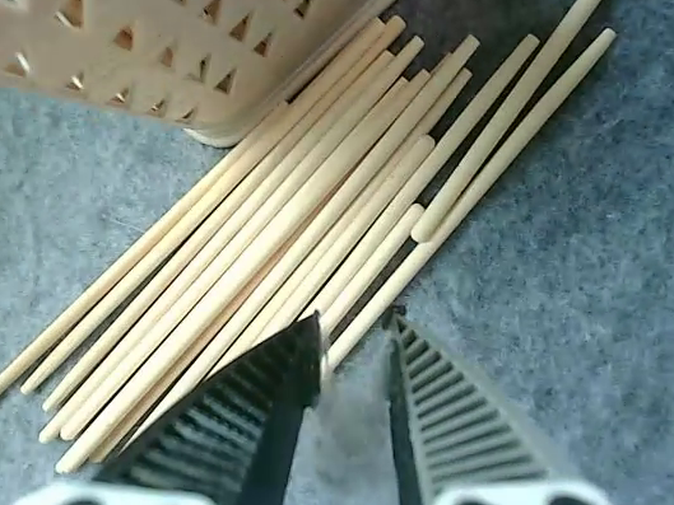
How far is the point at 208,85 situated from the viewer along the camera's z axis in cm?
16.3

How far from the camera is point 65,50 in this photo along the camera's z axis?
116mm

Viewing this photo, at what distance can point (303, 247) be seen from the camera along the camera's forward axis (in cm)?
18.9

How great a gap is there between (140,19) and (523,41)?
10.8 cm

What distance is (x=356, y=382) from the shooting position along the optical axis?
7.39 inches

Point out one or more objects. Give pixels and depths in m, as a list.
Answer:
- basket [129,24]: 0.121 m
- desk [650,318]: 0.161 m
- loose chopsticks [320,202]: 0.187 m

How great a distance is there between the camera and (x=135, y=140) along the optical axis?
0.214m

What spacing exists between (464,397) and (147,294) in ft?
0.464

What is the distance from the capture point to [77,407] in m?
0.220

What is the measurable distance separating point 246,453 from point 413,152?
0.371ft

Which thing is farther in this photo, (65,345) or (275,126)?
(65,345)

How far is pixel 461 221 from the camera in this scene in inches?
6.99

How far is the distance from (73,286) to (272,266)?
0.086 meters

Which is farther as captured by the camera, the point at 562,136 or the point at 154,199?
the point at 154,199

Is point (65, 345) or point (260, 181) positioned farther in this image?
point (65, 345)

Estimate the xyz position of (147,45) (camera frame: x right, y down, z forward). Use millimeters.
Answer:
(-43, -47, 130)

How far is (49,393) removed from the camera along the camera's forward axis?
0.230 meters

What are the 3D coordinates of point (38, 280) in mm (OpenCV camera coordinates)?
(-118, 11, 230)
